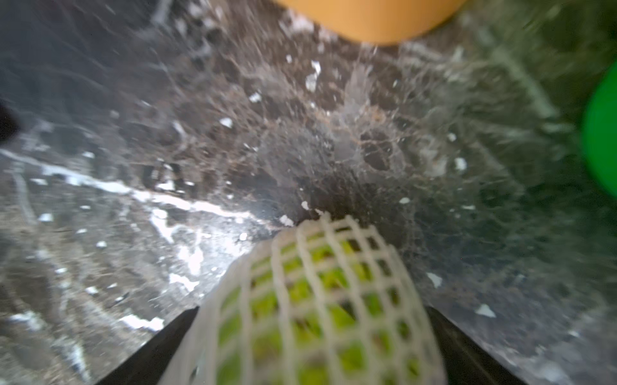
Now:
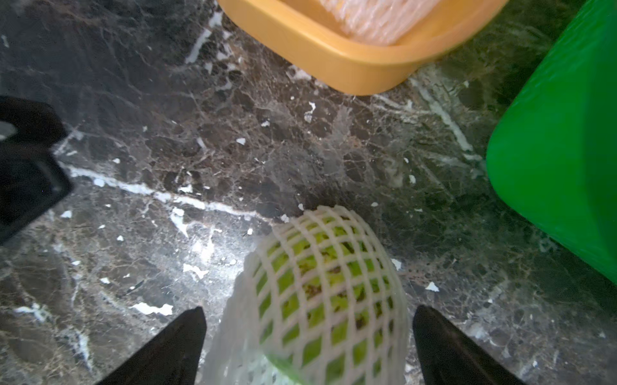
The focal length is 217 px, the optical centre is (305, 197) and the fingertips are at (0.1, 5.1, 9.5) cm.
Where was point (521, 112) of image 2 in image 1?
out of view
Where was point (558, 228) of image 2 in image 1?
out of view
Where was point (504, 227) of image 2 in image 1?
[605, 231]
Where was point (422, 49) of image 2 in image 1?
out of view
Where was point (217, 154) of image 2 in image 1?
[198, 141]
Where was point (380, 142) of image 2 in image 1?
[413, 113]
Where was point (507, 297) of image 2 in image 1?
[602, 330]
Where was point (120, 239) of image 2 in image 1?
[101, 245]
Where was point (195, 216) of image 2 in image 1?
[178, 218]
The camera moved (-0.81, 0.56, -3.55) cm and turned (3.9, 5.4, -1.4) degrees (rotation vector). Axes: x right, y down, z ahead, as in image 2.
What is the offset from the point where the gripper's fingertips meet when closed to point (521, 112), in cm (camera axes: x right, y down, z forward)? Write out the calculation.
Same point in image 1: out of view, so can't triangulate
Estimated depth ≈ 10.8 cm
Right of the camera ≈ 10.8 cm
Down from the camera ≈ -4.0 cm
From the fingertips = (right, down, depth) - fingertips = (10.8, -4.0, 10.8) - (0.1, 5.1, 9.5) = (10.7, -9.1, 1.3) cm
Would the fingertips close on that exact spot? no
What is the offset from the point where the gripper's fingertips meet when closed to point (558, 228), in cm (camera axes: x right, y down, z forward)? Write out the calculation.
Same point in image 1: out of view, so can't triangulate
Estimated depth ≈ 9.4 cm
Right of the camera = (x - centre x) · depth / focal length = (558 - 305) · 9.4 / 217 = 11.0 cm
Down from the camera = (y - centre y) · depth / focal length = (228 - 197) · 9.4 / 217 = 1.3 cm
From the fingertips = (right, down, depth) - fingertips = (11.0, 1.3, 9.4) - (0.1, 5.1, 9.5) = (10.9, -3.8, -0.1) cm
Would the fingertips close on that exact spot? no
